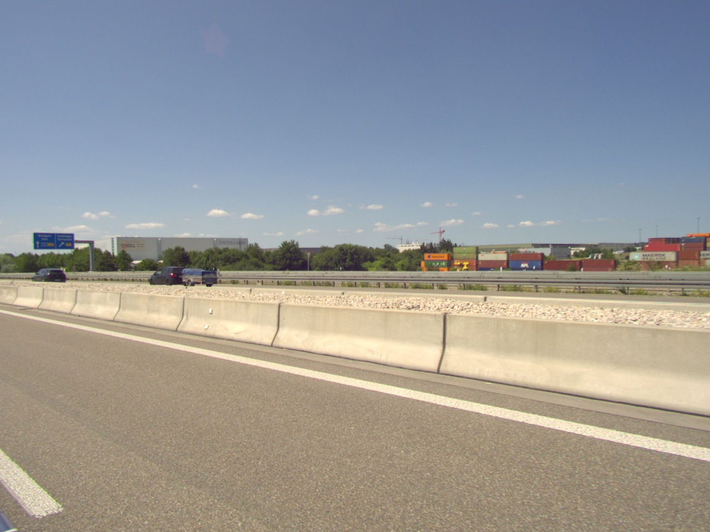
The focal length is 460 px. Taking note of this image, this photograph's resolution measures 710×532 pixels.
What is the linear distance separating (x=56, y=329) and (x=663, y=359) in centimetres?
1243

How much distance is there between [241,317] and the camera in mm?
9349

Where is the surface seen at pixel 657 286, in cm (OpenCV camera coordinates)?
(1312, 86, 2052)

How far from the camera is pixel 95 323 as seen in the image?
12.2 m

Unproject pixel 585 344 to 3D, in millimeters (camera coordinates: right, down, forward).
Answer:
(2633, 870, 5367)

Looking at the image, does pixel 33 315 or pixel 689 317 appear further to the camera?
pixel 33 315

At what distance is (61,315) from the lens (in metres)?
15.0

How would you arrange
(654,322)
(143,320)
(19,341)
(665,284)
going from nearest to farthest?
(654,322)
(19,341)
(143,320)
(665,284)

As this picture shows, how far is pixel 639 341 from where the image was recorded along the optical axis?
16.6ft

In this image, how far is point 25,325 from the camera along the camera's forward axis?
40.2 feet

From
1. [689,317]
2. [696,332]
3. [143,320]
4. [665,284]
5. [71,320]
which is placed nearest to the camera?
[696,332]

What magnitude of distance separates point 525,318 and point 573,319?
537 millimetres

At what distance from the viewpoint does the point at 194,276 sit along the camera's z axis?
108ft

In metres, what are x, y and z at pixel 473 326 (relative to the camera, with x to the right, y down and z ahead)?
(1.58, 0.79, 6.18)

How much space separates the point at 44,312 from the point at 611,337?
17.8 metres

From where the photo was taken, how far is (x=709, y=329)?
4706 mm

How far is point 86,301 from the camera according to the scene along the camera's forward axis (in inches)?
570

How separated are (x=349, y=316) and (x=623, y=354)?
3874mm

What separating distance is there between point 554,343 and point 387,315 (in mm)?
2419

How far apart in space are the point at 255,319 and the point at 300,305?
1.31 meters

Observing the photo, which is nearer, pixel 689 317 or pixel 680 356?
pixel 680 356

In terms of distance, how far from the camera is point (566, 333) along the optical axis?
217 inches

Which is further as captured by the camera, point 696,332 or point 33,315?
point 33,315
